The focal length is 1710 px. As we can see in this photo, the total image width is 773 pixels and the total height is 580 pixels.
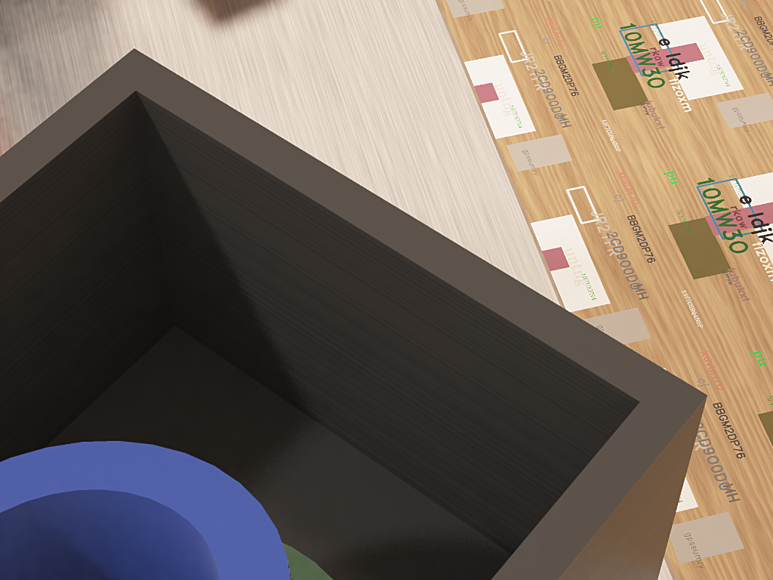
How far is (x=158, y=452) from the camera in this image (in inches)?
17.63

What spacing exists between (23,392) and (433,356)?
13.6 centimetres

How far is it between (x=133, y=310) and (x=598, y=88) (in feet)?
4.490

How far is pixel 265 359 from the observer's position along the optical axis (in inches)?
22.17

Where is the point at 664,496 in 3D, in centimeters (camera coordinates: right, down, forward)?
(7.4, 5.5, 45.8)

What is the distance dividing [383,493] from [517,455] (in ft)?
0.238

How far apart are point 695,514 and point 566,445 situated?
1118 millimetres

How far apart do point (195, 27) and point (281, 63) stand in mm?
40

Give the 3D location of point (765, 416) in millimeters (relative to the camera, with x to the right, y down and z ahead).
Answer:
(358, 120, 1619)

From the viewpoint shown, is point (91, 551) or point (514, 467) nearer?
point (91, 551)

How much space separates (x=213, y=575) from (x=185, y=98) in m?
0.144

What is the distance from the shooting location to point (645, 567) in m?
0.489

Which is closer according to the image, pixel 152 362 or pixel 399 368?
pixel 399 368

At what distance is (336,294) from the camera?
502 millimetres

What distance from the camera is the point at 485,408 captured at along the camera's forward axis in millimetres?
489

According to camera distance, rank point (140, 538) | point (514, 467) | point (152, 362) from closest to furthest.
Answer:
point (140, 538)
point (514, 467)
point (152, 362)

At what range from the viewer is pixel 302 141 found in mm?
650

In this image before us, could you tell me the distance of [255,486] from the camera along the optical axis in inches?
21.82

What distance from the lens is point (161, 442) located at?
56.4 centimetres

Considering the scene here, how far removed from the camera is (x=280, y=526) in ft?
1.789

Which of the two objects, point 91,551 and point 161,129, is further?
point 161,129

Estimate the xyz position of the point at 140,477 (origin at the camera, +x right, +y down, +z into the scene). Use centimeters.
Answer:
(-6.3, 4.8, 44.2)

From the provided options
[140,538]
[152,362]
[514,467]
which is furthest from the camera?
[152,362]
